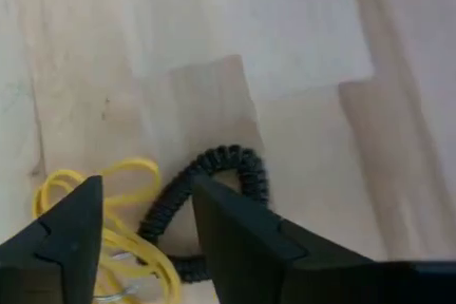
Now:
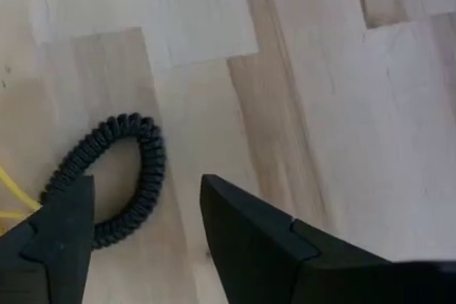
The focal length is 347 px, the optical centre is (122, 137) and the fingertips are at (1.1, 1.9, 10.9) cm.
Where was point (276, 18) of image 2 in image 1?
[395, 37]
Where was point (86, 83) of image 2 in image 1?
[184, 114]
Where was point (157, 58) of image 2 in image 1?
[258, 87]
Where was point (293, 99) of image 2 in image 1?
[420, 127]
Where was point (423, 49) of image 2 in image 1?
out of view
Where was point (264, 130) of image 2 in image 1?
[383, 161]
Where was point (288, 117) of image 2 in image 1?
[413, 146]
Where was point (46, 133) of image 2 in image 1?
[146, 164]
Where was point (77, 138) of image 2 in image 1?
[177, 170]
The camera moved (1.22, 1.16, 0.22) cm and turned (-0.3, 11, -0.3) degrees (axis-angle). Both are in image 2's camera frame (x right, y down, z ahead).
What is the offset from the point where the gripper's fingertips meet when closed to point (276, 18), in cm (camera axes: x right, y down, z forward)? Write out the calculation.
In image 1: (395, 37)
Lens distortion: small
Without the rotation = (395, 37) rotated by (0.3, -11, 0.3) degrees = (301, 48)
Disparity in y = 48 - 18 = 30 px
Pixels from centre = 48 - 137 = -89 px
Depth = (focal length * move down - pixels from centre * move ahead) / disparity = (347 * 1.16 - (-89) * 0.22) / 30 = (402.52 - (-19.58)) / 30 = 422.1 / 30 = 14.1 cm
Right of the camera = (x - centre x) * depth / focal length = (276 - 122) * 14.1 / 347 = 6.3 cm
Down from the camera = (y - centre y) * depth / focal length = (18 - 137) * 14.1 / 347 = -4.8 cm
Offset = (right, down, depth) - fingertips = (6.3, -4.8, 14.1) - (1.1, 1.9, 10.9) = (5.2, -6.7, 3.2) cm
Between the fingers? no
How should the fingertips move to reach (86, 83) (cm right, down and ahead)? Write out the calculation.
In image 1: (184, 114)
Lens distortion: small
Without the rotation = (184, 114) rotated by (0.3, -11, 0.3) degrees = (117, 113)
Disparity in x = 117 - 86 = 31 px
Pixels from centre = 117 - 122 = -5 px
Depth = (focal length * move right - pixels from centre * move ahead) / disparity = (347 * 1.22 - (-5) * 0.22) / 31 = (423.34 - (-1.1)) / 31 = 424.44 / 31 = 13.7 cm
Right of the camera = (x - centre x) * depth / focal length = (86 - 122) * 13.7 / 347 = -1.4 cm
Down from the camera = (y - centre y) * depth / focal length = (83 - 137) * 13.7 / 347 = -2.1 cm
Offset = (right, down, depth) - fingertips = (-1.4, -2.1, 13.7) - (1.1, 1.9, 10.9) = (-2.5, -4.0, 2.8) cm
Between the fingers? no
